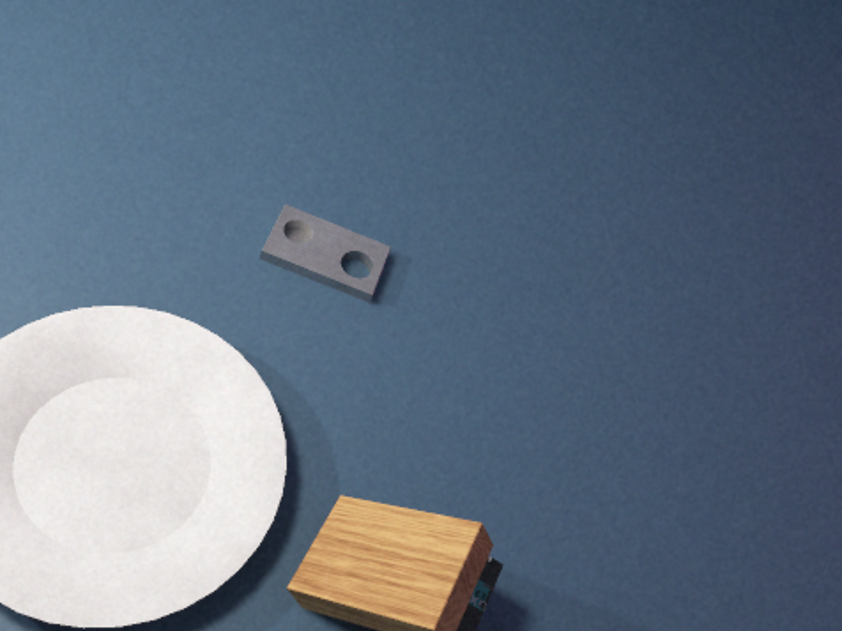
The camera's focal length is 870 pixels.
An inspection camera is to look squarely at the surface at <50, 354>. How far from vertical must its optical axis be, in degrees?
17°

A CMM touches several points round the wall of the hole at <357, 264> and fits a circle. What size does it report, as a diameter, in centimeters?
1.9cm

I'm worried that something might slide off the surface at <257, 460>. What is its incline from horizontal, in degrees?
17°

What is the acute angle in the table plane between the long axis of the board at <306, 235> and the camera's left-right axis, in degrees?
15°

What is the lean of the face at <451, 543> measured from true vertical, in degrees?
50°

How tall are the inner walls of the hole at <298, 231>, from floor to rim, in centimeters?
0.7cm

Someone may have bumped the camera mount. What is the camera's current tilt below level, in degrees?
53°

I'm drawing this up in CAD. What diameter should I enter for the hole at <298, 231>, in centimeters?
1.7cm

